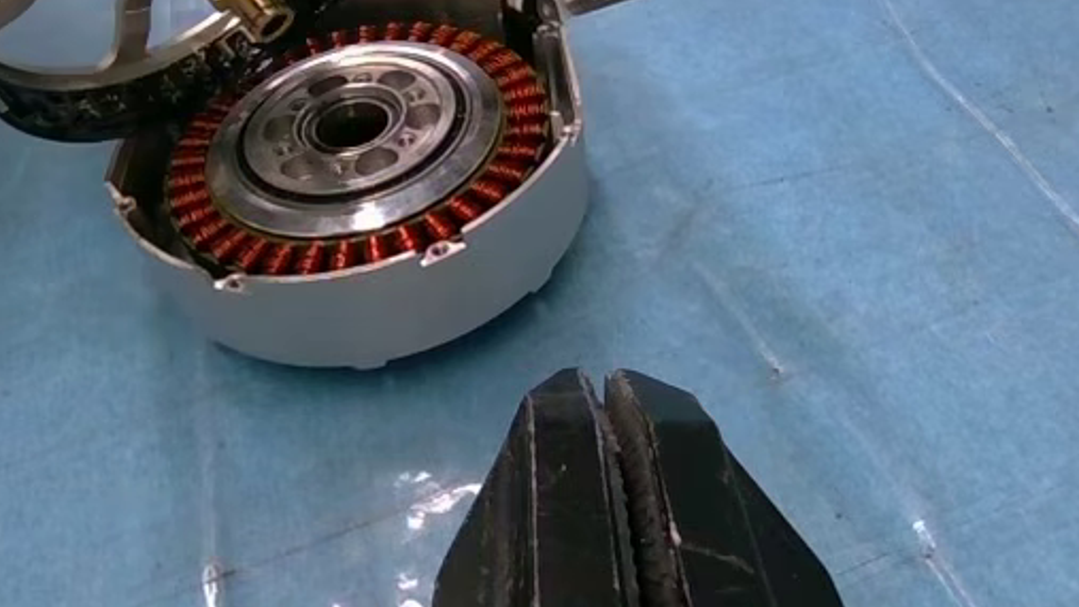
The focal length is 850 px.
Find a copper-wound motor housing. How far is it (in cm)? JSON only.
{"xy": [313, 297], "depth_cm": 14.5}
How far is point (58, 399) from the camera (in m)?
0.181
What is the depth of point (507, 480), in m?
0.078
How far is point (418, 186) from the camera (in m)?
0.158
